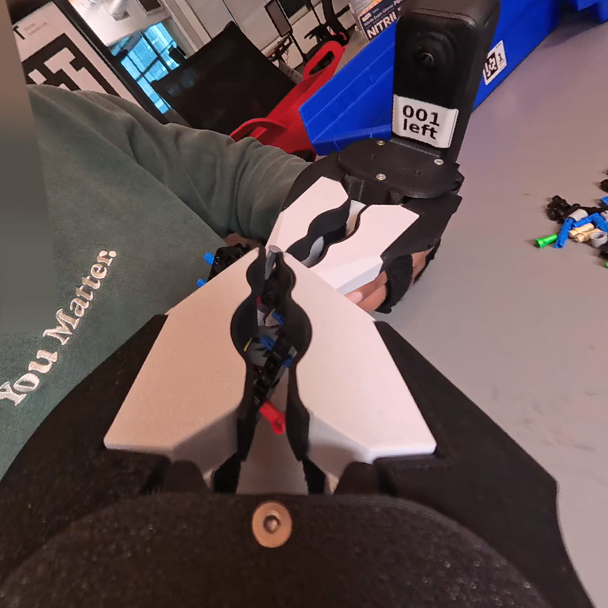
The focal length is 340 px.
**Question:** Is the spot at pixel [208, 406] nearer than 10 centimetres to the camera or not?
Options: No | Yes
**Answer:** Yes

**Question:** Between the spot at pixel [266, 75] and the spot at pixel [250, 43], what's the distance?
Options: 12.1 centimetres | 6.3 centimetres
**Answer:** 12.1 centimetres

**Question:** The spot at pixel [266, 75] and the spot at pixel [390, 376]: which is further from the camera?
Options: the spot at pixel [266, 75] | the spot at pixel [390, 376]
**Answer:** the spot at pixel [266, 75]

